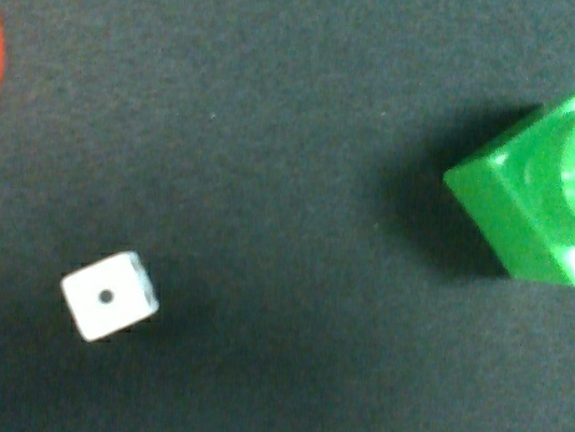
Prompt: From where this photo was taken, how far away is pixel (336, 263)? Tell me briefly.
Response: Close to 18.7 centimetres.

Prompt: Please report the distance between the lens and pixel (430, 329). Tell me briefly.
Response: 18.7 centimetres from the camera.

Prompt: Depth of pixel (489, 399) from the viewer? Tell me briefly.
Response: It's 18.6 centimetres away.

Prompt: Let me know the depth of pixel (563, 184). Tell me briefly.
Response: 13.7 centimetres or so.

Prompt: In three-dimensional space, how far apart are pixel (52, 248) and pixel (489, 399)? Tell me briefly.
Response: Estimated: 11.3 centimetres.

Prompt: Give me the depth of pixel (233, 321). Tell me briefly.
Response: Around 18.5 centimetres.

